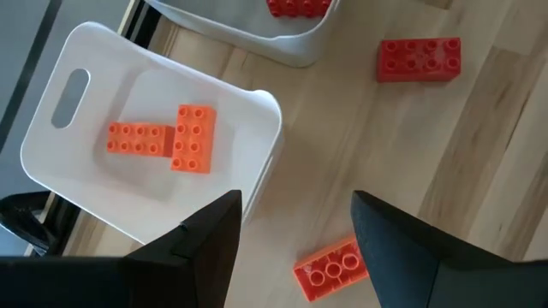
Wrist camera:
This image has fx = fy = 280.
For the fingers to point straight at the orange-red block seen at <331, 269>, how much horizontal and vertical travel is needed? Tell me briefly.
Shift 3.7cm right and 11.6cm down.
What's the depth to the orange-red block seen at <331, 269>? Tell me briefly.
23.6cm, roughly.
The white bin seen at <81, 205> within 8cm of the fingers' ends? Reply YES or NO.
NO
